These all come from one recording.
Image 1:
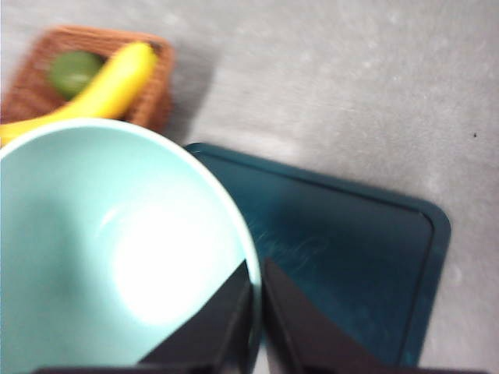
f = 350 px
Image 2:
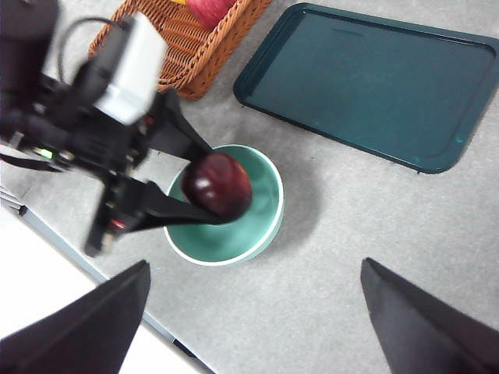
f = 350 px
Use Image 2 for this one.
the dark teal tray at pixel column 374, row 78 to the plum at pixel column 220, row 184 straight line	0.22 metres
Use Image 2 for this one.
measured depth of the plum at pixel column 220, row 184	0.29 metres
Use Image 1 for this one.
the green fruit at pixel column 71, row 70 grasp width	0.06 metres
